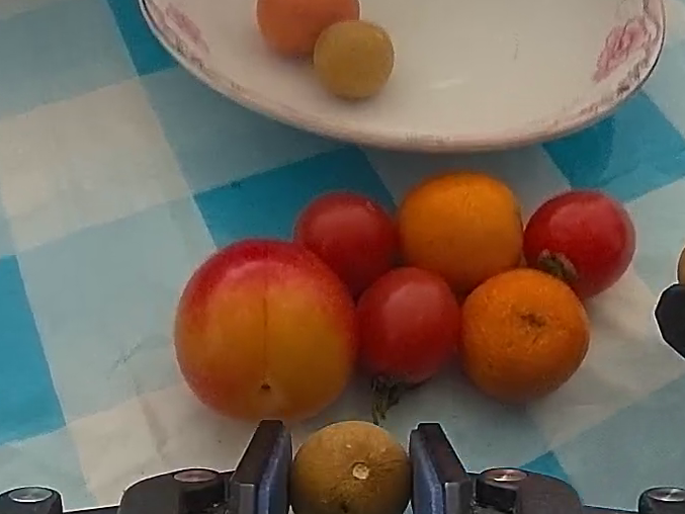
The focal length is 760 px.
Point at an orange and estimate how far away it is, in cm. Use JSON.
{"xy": [522, 344], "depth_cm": 17.8}
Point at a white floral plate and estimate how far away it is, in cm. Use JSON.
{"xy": [522, 15], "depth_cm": 26.6}
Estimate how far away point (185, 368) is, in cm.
16.5
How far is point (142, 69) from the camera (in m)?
0.248
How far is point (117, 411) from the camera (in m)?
0.182
